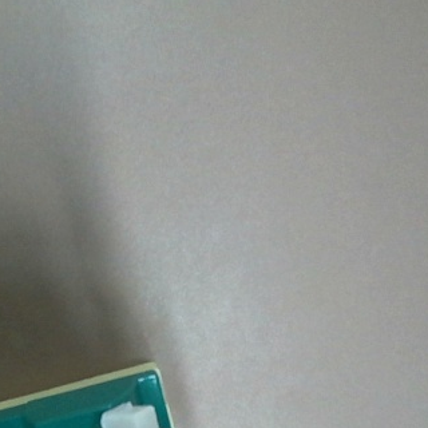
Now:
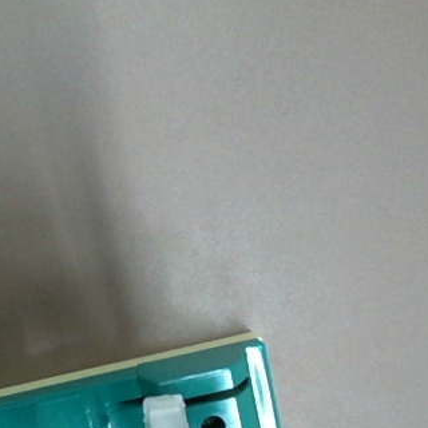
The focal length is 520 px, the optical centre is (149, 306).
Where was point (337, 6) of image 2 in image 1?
[227, 24]
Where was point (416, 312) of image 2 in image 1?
[323, 334]
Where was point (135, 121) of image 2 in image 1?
[22, 145]
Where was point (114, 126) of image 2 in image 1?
out of view
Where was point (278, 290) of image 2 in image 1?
[179, 317]
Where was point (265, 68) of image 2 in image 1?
[155, 89]
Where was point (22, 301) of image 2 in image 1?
out of view
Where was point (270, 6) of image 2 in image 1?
[158, 25]
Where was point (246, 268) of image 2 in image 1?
[145, 294]
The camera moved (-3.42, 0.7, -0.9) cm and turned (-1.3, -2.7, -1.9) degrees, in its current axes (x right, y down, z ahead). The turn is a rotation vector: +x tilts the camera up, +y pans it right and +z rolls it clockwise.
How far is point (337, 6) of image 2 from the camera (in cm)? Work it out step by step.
Same point in image 1: (227, 24)
Lens distortion: too large to triangulate
Depth ≈ 22.0 cm
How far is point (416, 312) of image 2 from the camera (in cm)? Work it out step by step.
Same point in image 1: (323, 334)
Lens distortion: small
With the camera's turn undone = (323, 334) rotated by (1.3, 2.7, 1.9) degrees = (350, 329)
Shift in x = 350 − 416 = -66 px
Pixels from centre = 350 − 149 = 201 px
Depth = (focal length × move right − pixels from centre × move ahead) / shift = (520 × (-3.42) − 201 × (-0.9)) / (-66) = (-1778.4 − (-180.9)) / (-66) = -1597.5 / (-66) = 24.2 cm
